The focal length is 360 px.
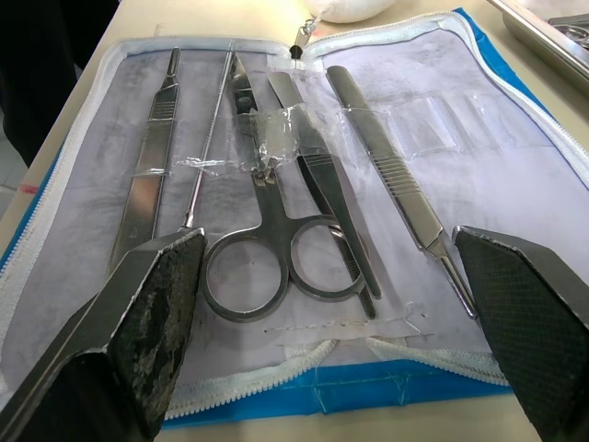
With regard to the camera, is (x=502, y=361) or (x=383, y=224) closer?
(x=502, y=361)

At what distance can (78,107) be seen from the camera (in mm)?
150

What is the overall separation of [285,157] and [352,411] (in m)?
0.076

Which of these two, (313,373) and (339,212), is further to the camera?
(339,212)

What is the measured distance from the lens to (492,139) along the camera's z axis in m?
0.123

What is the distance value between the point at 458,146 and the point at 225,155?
7.9 centimetres

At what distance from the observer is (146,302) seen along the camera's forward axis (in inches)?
2.53

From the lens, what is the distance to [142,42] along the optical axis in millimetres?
166

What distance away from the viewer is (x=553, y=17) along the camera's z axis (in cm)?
17.9

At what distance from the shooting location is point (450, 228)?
0.104 m

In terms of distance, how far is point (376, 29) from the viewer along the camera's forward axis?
0.546 feet

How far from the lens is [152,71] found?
0.510 feet

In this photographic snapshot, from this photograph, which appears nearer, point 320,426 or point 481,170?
point 320,426

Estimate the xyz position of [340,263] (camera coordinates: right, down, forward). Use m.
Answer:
(0.012, 0.012, 0.096)

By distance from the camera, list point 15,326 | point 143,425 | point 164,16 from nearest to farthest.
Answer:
point 143,425, point 15,326, point 164,16

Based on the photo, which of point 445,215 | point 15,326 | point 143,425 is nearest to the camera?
point 143,425

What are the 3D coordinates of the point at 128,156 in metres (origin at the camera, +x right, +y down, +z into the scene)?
(-0.057, -0.021, 0.122)

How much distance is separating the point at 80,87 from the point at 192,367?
0.474ft

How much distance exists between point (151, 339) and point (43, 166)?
0.319 ft

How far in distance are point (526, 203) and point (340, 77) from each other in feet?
0.272

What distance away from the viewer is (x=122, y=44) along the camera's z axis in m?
0.164

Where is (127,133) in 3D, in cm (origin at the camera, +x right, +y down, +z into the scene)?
(-6.0, -3.1, 12.9)
